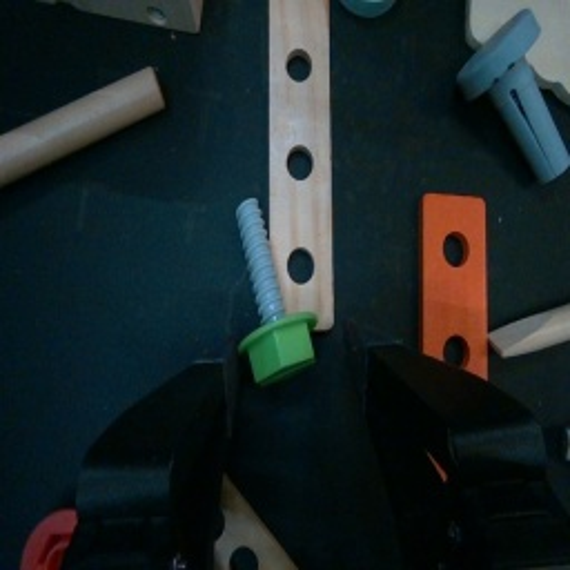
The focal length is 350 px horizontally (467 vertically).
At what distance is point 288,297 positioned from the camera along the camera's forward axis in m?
0.131

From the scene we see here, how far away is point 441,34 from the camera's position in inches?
5.68
